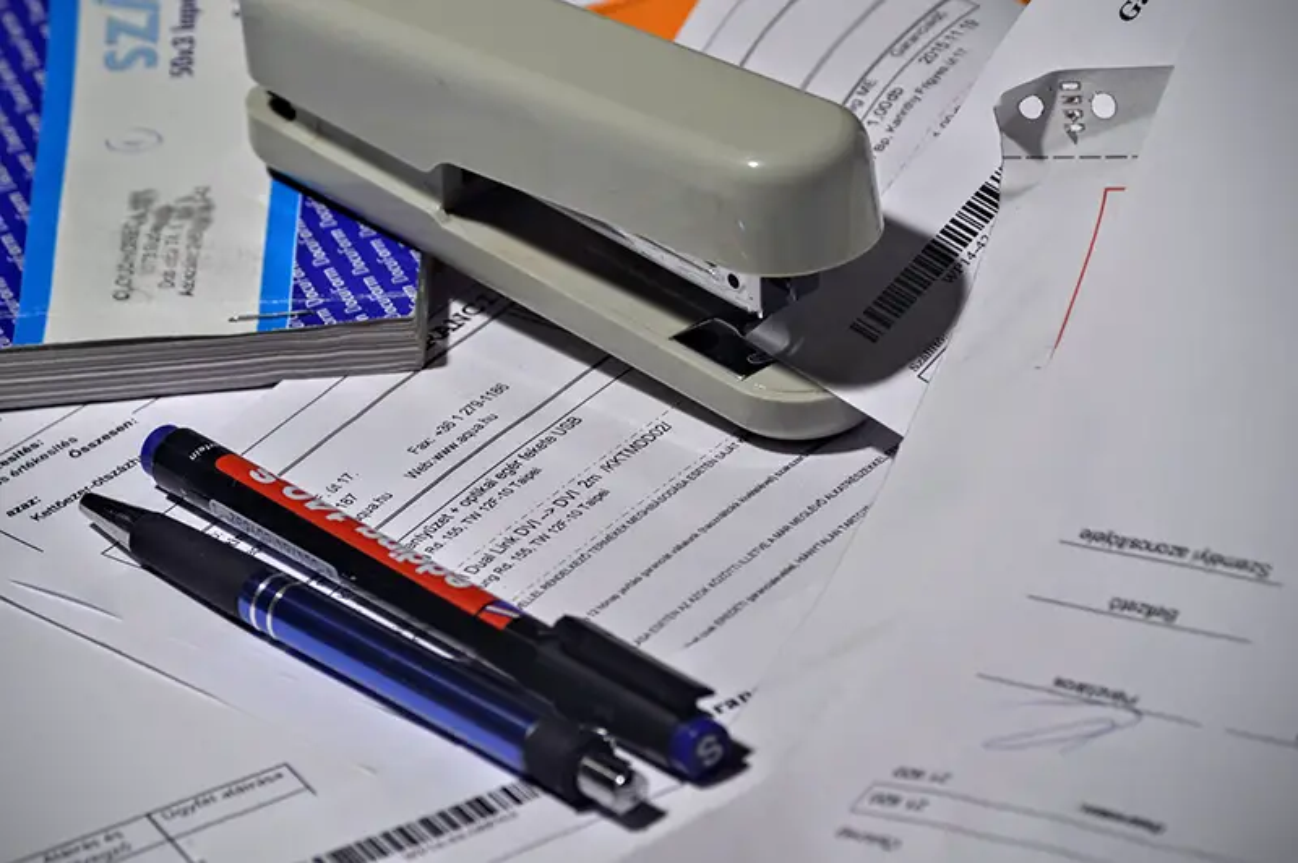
Edge to edge, how wide is the blue pen @ 377,659? Answer: ~0.012 m
Report the depth value at the blue pen @ 377,659. Answer: ~0.493 m
Which is farther from the spot the photo was taken from, the barcode @ 930,261 or the handwritten signature @ 1066,725? Answer: The barcode
